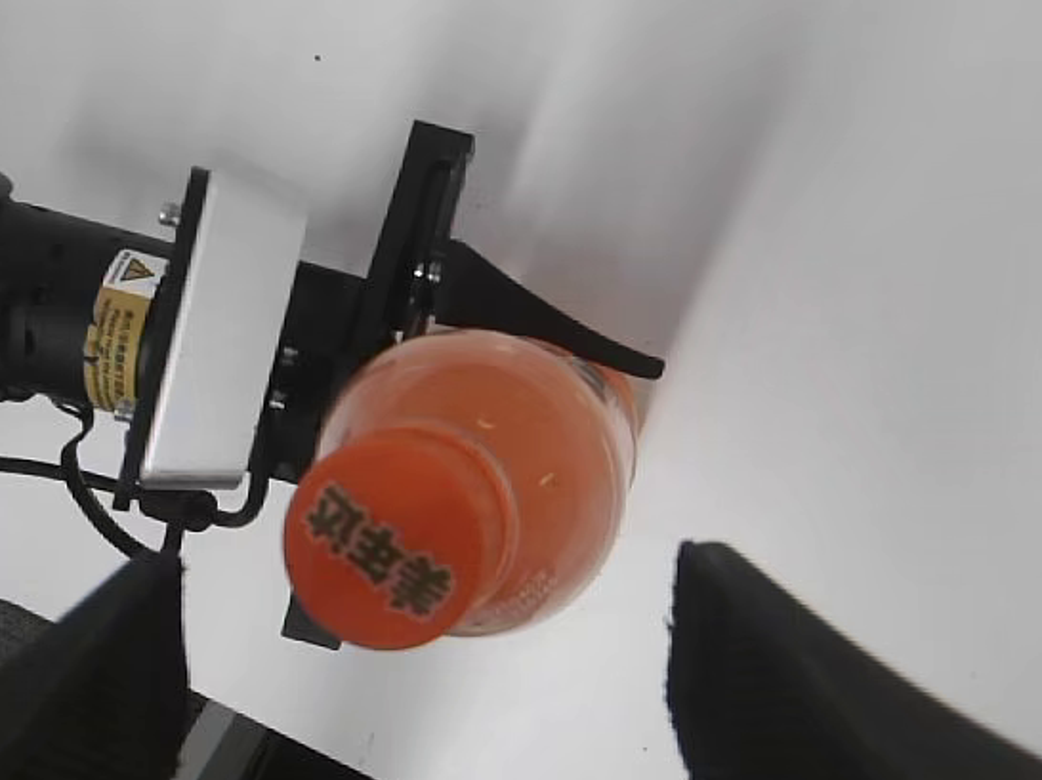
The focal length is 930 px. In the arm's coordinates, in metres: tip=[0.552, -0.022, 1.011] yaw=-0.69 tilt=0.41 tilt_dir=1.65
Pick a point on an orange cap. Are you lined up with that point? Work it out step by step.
Orange cap: pixel (399, 519)
Spot straight below the gripper: (443, 604)
Offset right in the image: about -0.005 m
Offset up in the image: about 0.011 m
Image right, in the arm's axes = (cos(yaw), sin(yaw)) = (cos(-0.69), sin(-0.69)) = (0.771, -0.637)
Image up, in the arm's axes = (-sin(yaw), cos(yaw)) = (0.637, 0.771)
Move = offset right * image right + offset up * image up = -0.005 * (0.771, -0.637) + 0.011 * (0.637, 0.771) = (0.003, 0.012) m
New position = tip + move = (0.552, -0.022) + (0.003, 0.012) = (0.555, -0.010) m
Length of the move = sqrt(0.003^2 + 0.012^2) = 0.012 m
Lined up (within 0.02 m)? 0.012 < 0.02, so yes
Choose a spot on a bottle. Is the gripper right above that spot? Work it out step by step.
Bottle: pixel (458, 504)
Spot straight below the gripper: (443, 604)
Offset right in the image: about 0.002 m
Offset up in the image: about 0.013 m
Image right, in the arm's axes = (cos(yaw), sin(yaw)) = (cos(-0.69), sin(-0.69)) = (0.771, -0.637)
Image up, in the arm's axes = (-sin(yaw), cos(yaw)) = (0.637, 0.771)
Move = offset right * image right + offset up * image up = 0.002 * (0.771, -0.637) + 0.013 * (0.637, 0.771) = (0.010, 0.009) m
New position = tip + move = (0.552, -0.022) + (0.010, 0.009) = (0.562, -0.013) m
Length of the move = sqrt(0.010^2 + 0.009^2) = 0.013 m
Lined up (within 0.02 m)? 0.013 < 0.02, so yes
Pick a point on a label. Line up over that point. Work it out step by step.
Label: pixel (132, 277)
Spot straight below the gripper: (443, 604)
Offset right in the image: about -0.126 m
Offset up in the image: about 0.046 m
Image right, in the arm's axes = (cos(yaw), sin(yaw)) = (cos(-0.69), sin(-0.69)) = (0.771, -0.637)
Image up, in the arm's axes = (-sin(yaw), cos(yaw)) = (0.637, 0.771)
Move = offset right * image right + offset up * image up = -0.126 * (0.771, -0.637) + 0.046 * (0.637, 0.771) = (-0.068, 0.116) m
New position = tip + move = (0.552, -0.022) + (-0.068, 0.116) = (0.484, 0.094) m
Length of the move = sqrt((-0.068)^2 + 0.116^2) = 0.134 m
Lined up before moving (within 0.02 m)? 0.134 >= 0.02, so no
